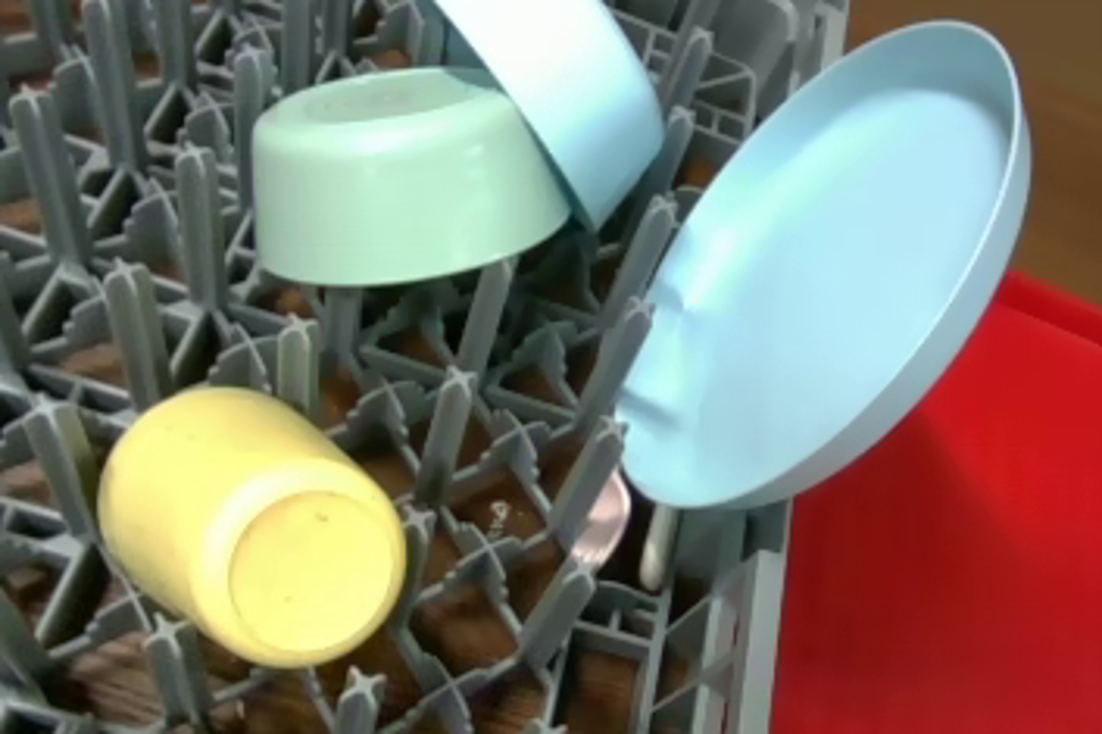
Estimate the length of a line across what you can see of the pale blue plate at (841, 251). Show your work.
Physical span: about 17.8 cm
Opposite edges: (667, 502), (995, 42)
Span in pixels = sqrt((995 - 667)^2 + (502 - 42)^2) = 565 px
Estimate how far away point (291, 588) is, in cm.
26.3
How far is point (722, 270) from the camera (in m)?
0.420
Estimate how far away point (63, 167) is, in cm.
34.6
